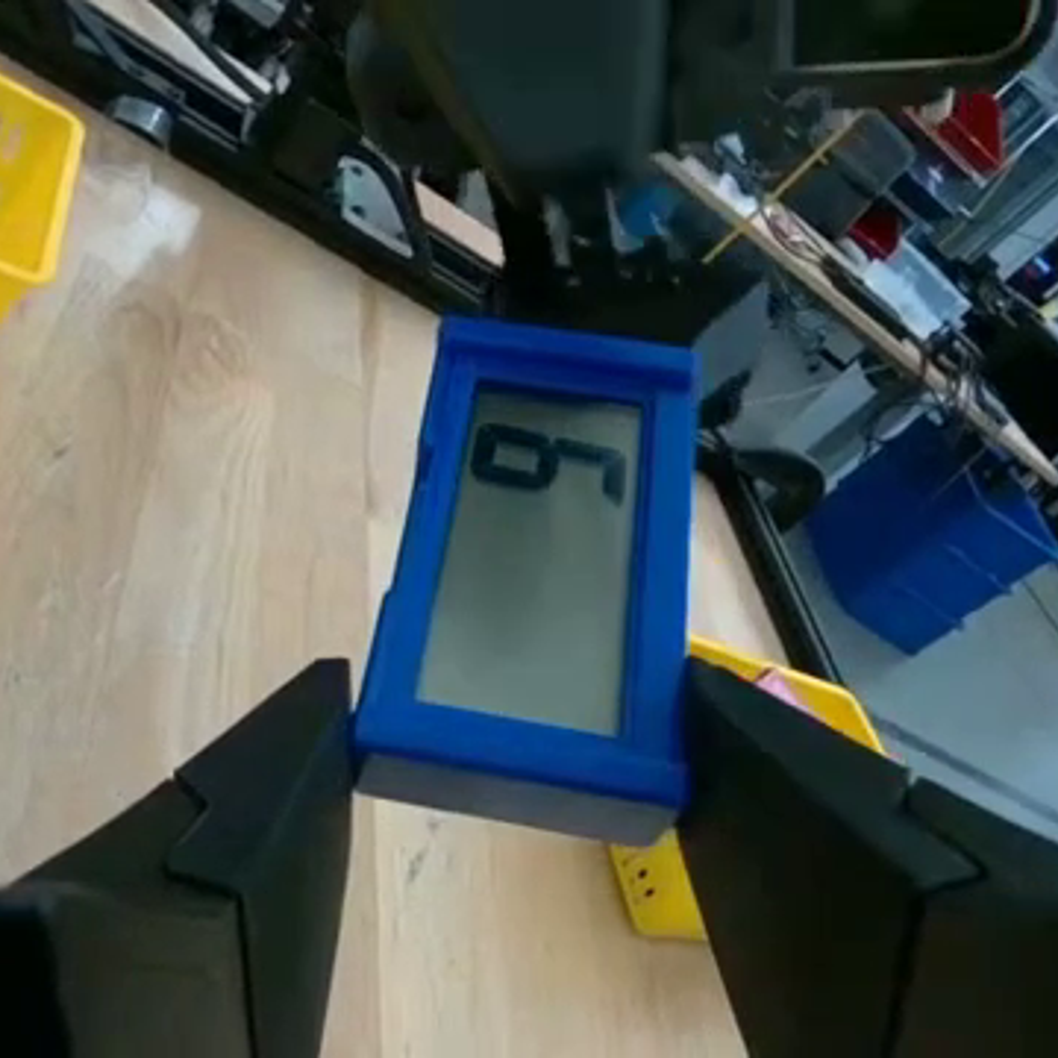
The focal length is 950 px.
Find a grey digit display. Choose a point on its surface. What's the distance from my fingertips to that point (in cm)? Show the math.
Where the fingertips would meet: pixel (506, 696), depth ~ 10.9 cm
Grey digit display: pixel (521, 659), depth ~ 10.0 cm
Ahead = object depth - fingertip depth = 10.0 - 10.9 = -0.9 cm
Right of the fingertips ~ 0.1 cm
Down from the fingertips ~ -0.5 cm
Total distance = sqrt(ahead**2 + right**2 + down**2) = sqrt((-0.9)**2 + 0.1**2 + (-0.5)**2) = 1.0 cm
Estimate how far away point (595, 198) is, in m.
0.17
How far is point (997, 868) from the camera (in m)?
0.06
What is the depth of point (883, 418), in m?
2.88
